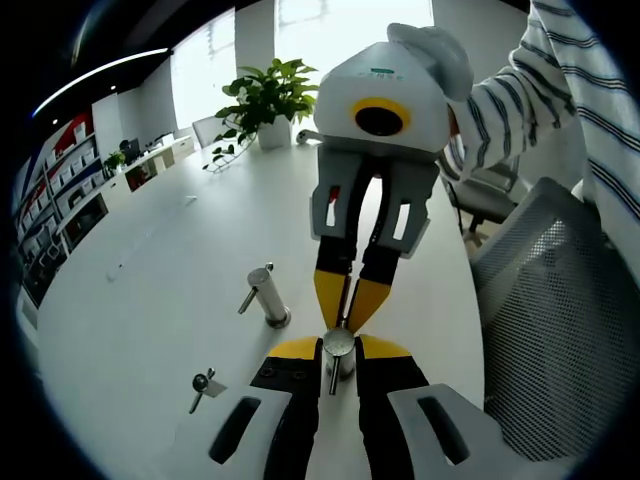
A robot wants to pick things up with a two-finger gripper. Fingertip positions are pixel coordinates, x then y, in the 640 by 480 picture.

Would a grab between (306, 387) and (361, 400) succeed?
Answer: Yes

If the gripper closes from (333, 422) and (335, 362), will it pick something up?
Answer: No

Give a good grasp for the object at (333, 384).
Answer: [[310, 369], [362, 407]]

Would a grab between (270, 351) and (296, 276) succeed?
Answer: No

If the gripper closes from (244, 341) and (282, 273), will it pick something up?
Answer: Yes

